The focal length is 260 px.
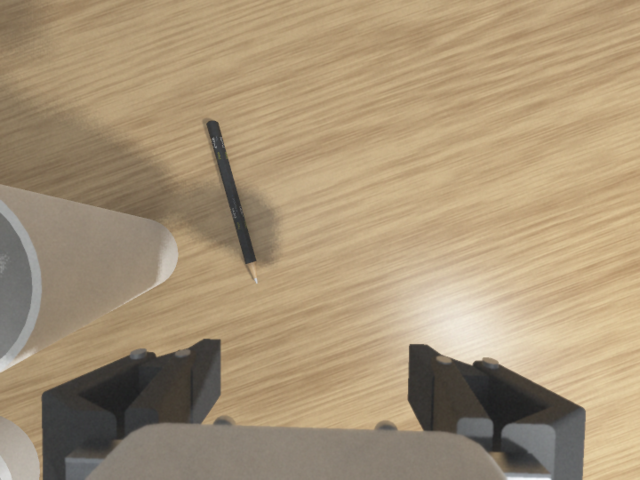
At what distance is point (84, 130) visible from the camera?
0.614 feet

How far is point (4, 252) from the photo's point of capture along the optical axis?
0.130 meters

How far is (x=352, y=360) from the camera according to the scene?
0.199 metres

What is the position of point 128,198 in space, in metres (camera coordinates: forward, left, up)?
(0.190, 0.141, 0.030)

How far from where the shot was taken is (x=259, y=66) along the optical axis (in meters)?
0.189

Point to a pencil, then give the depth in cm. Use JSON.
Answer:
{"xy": [232, 196], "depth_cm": 18.4}

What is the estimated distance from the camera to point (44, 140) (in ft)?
0.613

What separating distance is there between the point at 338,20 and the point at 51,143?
8.94 inches

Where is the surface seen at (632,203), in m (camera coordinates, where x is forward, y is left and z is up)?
(0.200, -0.242, 0.029)

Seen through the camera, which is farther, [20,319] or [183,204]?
[183,204]

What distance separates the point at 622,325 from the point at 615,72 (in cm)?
19.5

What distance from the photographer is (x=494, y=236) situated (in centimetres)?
19.8

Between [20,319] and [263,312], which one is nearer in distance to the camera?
[20,319]

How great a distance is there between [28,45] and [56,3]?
0.036 m

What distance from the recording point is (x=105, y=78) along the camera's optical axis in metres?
0.186

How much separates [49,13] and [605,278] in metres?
0.458

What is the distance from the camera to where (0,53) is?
7.23 inches

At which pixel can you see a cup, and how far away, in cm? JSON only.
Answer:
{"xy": [70, 267], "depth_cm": 9.7}

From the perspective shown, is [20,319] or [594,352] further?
[594,352]
